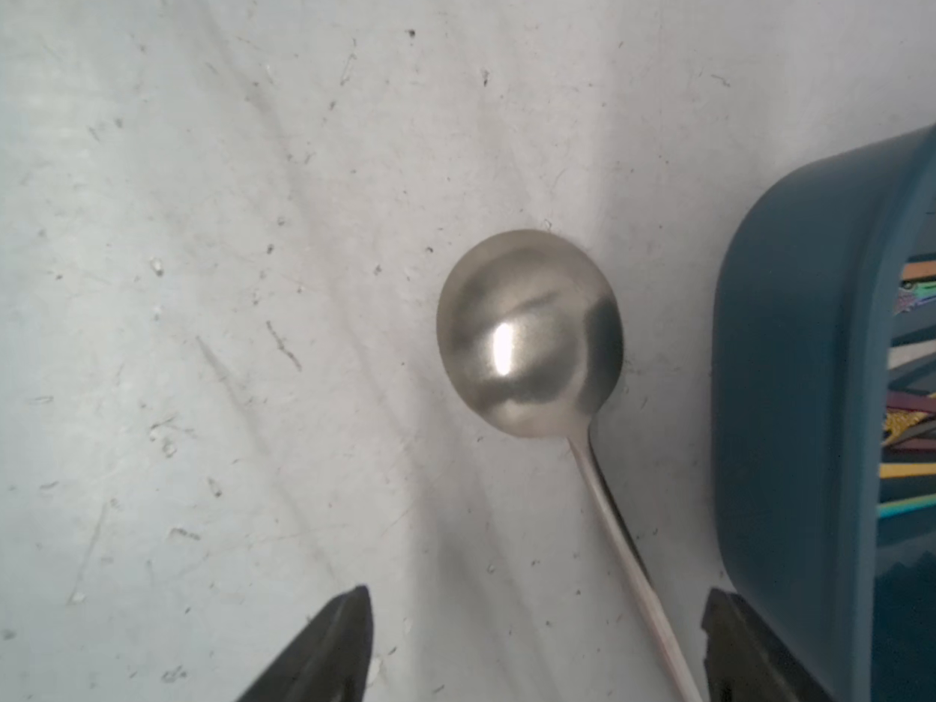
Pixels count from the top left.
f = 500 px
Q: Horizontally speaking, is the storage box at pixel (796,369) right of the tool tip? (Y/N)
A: Y
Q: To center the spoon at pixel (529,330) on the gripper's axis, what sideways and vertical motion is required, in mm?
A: 3 to the left; 25 up
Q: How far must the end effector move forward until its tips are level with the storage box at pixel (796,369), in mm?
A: 44
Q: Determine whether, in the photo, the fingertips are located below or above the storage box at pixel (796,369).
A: below
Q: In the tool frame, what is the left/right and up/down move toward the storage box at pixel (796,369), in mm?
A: 62 to the right; 26 up
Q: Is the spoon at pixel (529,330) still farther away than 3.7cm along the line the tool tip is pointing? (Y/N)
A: Y
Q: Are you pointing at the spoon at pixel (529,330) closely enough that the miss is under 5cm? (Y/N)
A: Y
